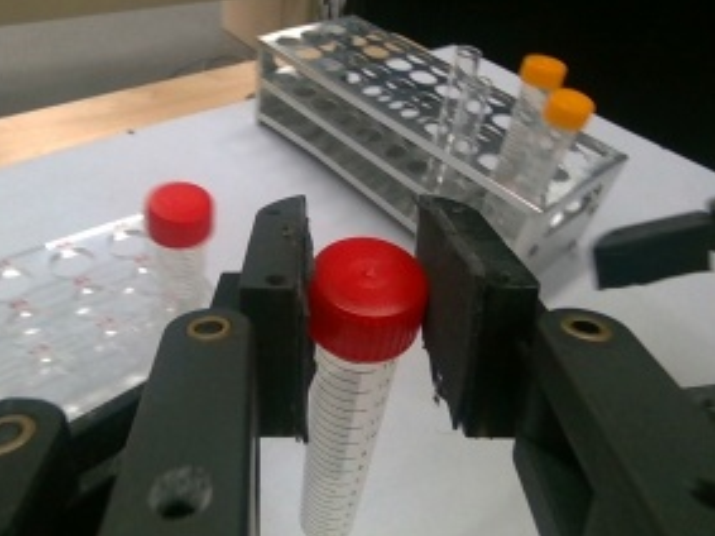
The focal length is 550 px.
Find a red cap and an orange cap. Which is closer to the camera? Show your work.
Red cap: at (367, 286), depth ≈ 9.4 cm
Orange cap: at (572, 107), depth ≈ 25.2 cm
Depths: 9.4 < 25.2
Closer: red cap
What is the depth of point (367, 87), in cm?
36.6
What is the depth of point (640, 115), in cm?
99.2
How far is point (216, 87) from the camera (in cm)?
53.7
